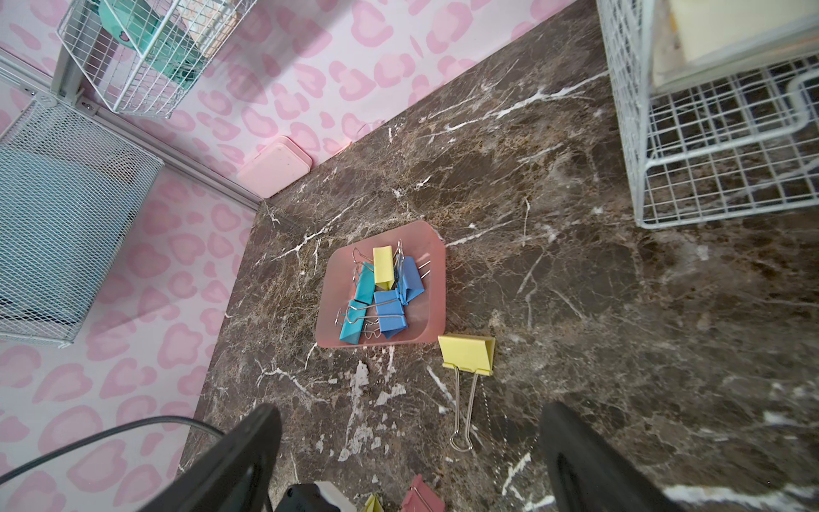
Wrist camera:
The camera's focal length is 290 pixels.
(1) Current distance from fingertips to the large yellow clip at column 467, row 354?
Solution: approximately 0.192 m
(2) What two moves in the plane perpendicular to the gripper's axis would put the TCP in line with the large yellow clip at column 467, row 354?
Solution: right by 0.057 m, down by 0.112 m
